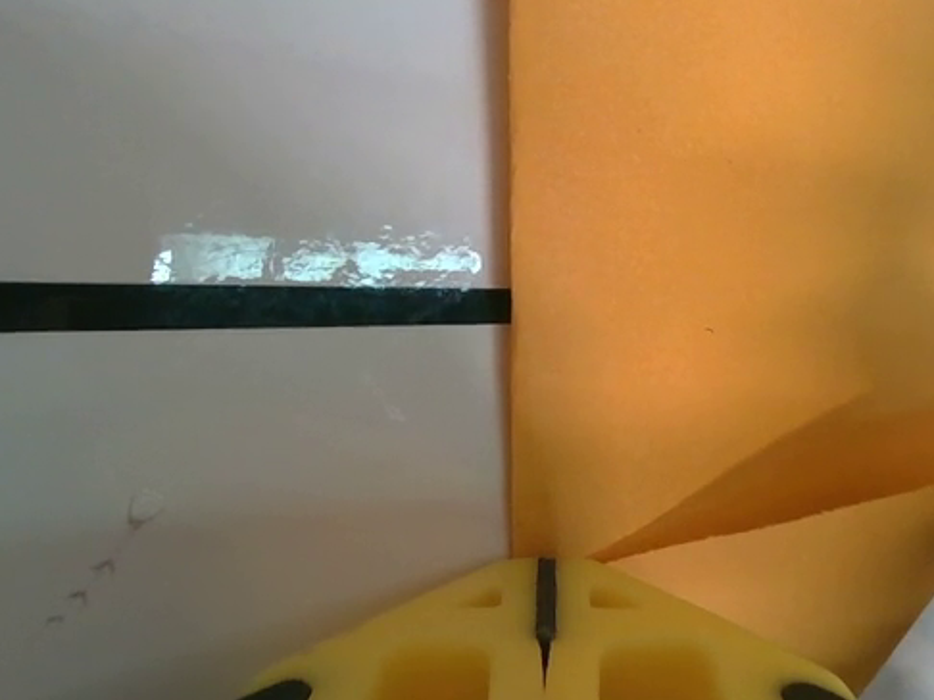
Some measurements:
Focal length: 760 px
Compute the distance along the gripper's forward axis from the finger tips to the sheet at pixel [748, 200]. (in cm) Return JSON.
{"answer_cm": 3.0}
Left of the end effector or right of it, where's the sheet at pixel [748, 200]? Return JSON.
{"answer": "right"}
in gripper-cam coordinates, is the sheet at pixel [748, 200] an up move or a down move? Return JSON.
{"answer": "up"}
